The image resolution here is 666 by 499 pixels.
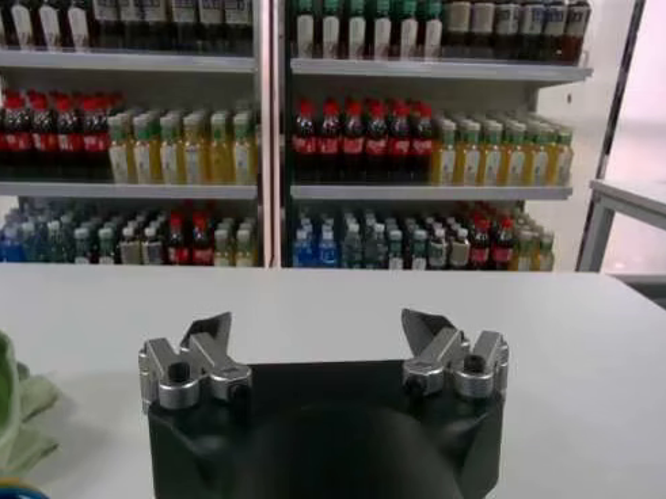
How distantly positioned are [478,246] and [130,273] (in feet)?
3.755

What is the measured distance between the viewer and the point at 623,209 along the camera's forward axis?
114.9 centimetres

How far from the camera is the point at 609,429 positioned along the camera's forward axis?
32.4 centimetres

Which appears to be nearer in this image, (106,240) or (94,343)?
(94,343)

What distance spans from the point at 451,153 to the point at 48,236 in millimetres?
1260

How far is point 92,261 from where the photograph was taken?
1416mm

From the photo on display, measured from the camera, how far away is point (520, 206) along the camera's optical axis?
1.689m

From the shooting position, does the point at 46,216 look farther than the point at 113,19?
Yes

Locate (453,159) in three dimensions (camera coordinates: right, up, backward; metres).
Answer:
(0.366, 0.273, -1.371)

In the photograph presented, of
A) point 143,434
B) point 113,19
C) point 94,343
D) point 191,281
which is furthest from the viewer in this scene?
point 113,19

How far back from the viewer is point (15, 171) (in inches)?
52.16

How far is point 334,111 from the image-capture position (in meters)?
1.339

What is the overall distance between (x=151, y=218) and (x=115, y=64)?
50.9 centimetres

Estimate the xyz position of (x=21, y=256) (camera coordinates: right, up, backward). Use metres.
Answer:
(-0.972, -0.023, -1.380)

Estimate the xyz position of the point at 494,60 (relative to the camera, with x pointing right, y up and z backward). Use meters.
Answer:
(0.478, 0.560, -1.338)

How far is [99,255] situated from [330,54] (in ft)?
3.101

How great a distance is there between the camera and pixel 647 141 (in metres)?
2.024

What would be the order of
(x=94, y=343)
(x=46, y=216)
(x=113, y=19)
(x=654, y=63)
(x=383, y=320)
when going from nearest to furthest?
(x=94, y=343) → (x=383, y=320) → (x=113, y=19) → (x=46, y=216) → (x=654, y=63)

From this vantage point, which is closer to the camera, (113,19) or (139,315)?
(139,315)

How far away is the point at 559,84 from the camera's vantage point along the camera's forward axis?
1456 millimetres

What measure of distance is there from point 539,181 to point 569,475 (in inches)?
50.31

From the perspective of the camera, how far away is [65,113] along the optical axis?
1.290 m

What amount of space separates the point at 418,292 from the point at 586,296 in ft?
0.661
